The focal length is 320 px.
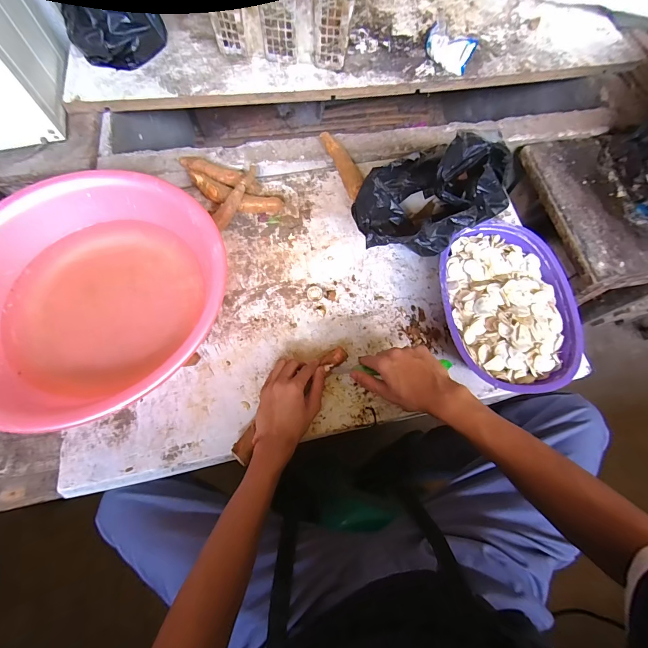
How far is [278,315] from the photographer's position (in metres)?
0.59

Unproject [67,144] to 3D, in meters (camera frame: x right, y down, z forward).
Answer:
(-0.539, -0.377, 0.681)

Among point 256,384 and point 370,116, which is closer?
point 256,384

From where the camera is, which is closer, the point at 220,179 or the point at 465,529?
the point at 465,529

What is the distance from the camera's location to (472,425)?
38.5cm

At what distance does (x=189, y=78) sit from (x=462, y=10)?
30.87 inches

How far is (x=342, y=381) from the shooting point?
54.8cm

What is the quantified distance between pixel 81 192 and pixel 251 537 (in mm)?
609

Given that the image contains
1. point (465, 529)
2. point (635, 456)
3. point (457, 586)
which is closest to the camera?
point (457, 586)

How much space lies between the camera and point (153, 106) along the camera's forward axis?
73.8 centimetres

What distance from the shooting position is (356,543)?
0.46 meters

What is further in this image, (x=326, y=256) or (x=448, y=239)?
(x=326, y=256)

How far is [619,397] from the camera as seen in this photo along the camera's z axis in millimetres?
1301

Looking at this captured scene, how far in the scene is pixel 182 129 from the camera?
1276 millimetres

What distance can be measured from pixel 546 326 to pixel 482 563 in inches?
14.14

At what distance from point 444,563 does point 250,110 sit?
1.71 metres

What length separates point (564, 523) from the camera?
13.19 inches

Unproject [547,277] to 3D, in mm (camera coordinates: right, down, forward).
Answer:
(398, -83, 576)

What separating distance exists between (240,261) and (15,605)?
3.988 ft

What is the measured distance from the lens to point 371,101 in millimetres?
1610

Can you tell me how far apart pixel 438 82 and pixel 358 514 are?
3.187 feet

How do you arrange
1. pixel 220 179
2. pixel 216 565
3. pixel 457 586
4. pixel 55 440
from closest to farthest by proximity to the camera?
pixel 216 565, pixel 457 586, pixel 55 440, pixel 220 179

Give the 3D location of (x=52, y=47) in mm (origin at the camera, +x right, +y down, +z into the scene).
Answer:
(-610, -623, 728)
